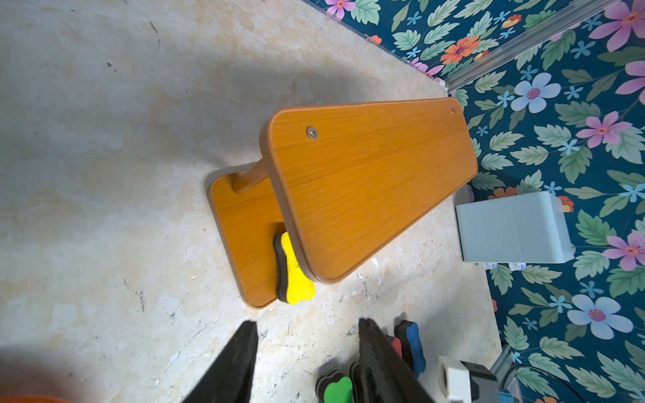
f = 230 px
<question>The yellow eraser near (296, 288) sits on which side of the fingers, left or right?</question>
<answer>Left.</answer>
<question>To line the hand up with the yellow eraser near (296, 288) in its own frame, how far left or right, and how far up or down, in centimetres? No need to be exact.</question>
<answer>Left: 2 centimetres / down: 10 centimetres.</answer>
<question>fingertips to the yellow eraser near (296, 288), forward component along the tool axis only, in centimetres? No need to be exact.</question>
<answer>11 centimetres.</answer>
